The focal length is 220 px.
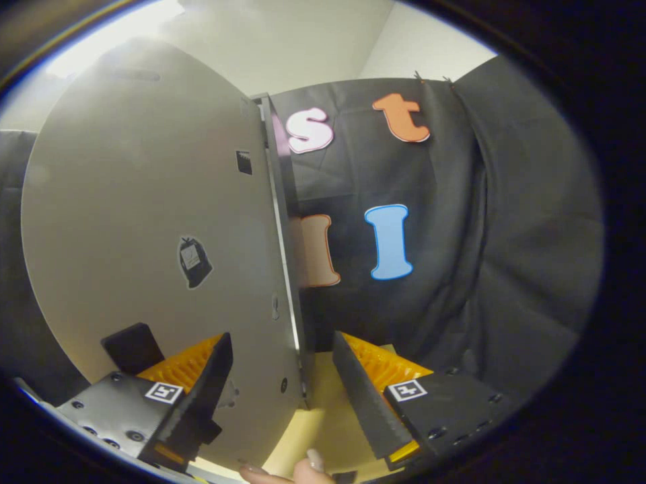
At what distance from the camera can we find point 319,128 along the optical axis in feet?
2.61

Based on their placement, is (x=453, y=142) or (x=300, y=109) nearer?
(x=453, y=142)

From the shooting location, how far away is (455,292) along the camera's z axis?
75.9 cm

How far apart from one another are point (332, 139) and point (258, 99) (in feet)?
1.53

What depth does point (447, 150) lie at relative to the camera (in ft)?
2.21

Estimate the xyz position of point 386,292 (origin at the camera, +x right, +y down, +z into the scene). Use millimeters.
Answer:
(254, 220, 821)

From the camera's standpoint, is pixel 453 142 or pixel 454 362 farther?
pixel 454 362

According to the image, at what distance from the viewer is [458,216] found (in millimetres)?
701

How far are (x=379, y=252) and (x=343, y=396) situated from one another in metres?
0.60

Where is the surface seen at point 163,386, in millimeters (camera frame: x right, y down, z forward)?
(-61, 68, 52)

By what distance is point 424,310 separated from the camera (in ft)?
2.63

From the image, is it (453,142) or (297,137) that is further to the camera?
(297,137)

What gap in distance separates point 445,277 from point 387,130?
2.213 ft

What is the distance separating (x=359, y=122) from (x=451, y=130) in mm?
376

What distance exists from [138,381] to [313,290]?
0.85m

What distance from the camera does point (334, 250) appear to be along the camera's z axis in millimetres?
838

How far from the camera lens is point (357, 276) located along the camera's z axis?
32.85 inches

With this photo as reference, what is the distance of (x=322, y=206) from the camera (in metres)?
0.83

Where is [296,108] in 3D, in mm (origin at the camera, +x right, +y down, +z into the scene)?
(-89, -685, 810)

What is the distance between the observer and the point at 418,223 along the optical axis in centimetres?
75.5

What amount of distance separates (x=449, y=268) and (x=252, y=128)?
2.656ft
